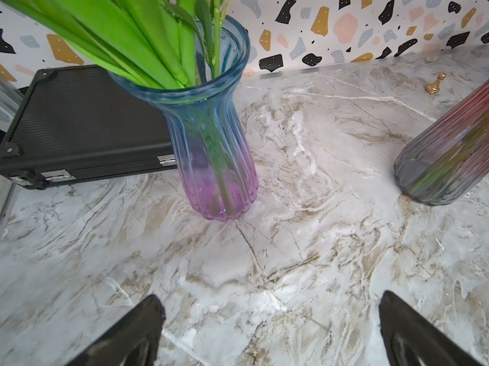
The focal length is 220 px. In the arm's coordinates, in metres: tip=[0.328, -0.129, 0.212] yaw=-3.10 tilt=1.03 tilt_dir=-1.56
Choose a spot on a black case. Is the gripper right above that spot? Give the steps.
Black case: pixel (83, 125)
Going straight down, the gripper lands at: (263, 317)
Offset right in the picture: about -0.272 m
Offset up in the picture: about 0.228 m
Picture right, in the arm's axes = (cos(yaw), sin(yaw)) = (cos(-3.10), sin(-3.10)) = (-0.999, -0.042)
Picture up, in the arm's axes = (-sin(yaw), cos(yaw)) = (0.042, -0.999)
Move = offset right * picture right + offset up * picture up = -0.272 * (-0.999, -0.042) + 0.228 * (0.042, -0.999) = (0.281, -0.216) m
Goal = tip + move = (0.328, -0.129) + (0.281, -0.216) = (0.609, -0.345) m
Distance to move = sqrt(0.281^2 + (-0.216)^2) = 0.354 m
Lined up (within 0.02 m)? 0.354 >= 0.02, so no
